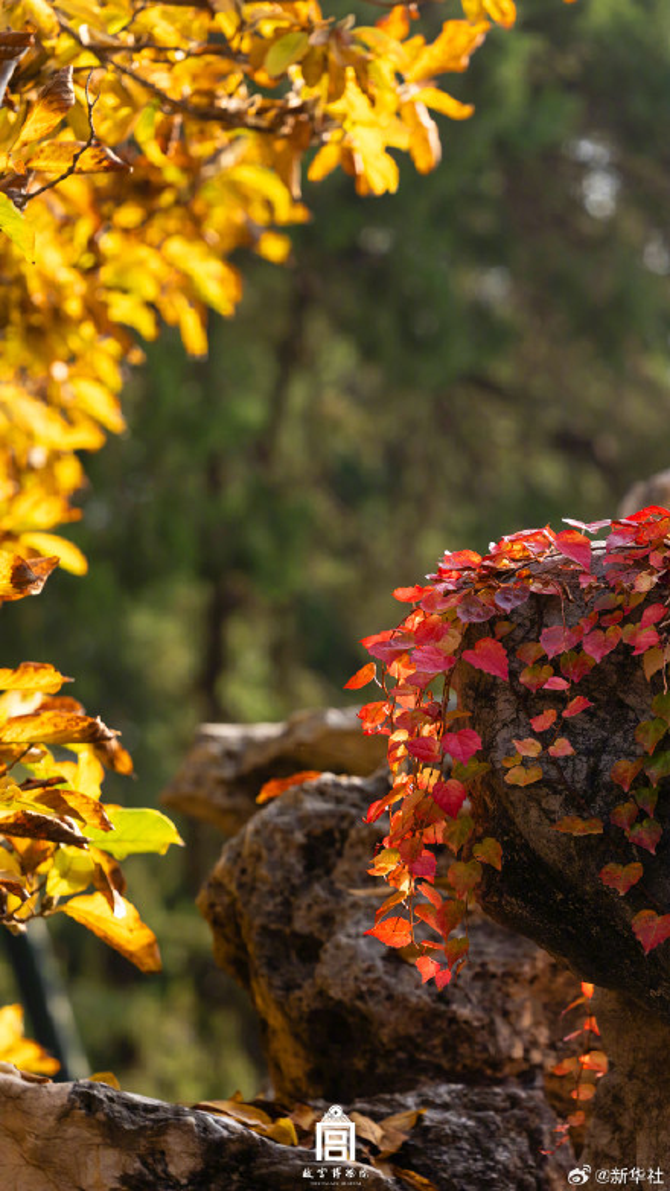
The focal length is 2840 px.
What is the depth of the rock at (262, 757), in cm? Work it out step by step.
Endpoints: (162, 803), (358, 718)
Physical size ~ 34.8 cm
Apparent size = sqrt((358 - 162)**2 + (803 - 718)**2) = 214 px
Depth = focal length * physical size / apparent size = 2840 * 34.8 / 214 = 461.8 cm
